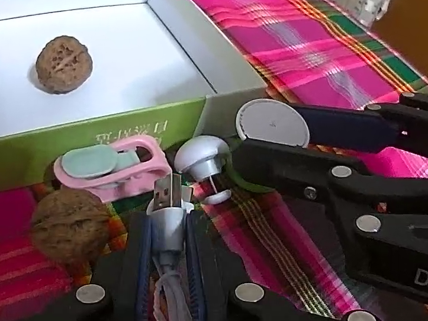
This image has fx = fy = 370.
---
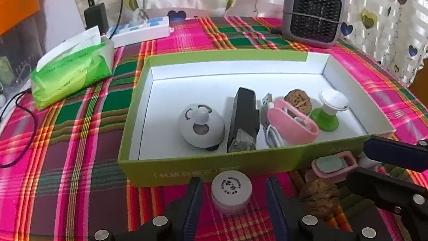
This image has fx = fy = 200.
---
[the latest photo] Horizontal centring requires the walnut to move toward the left.
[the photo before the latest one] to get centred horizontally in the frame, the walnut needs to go right.
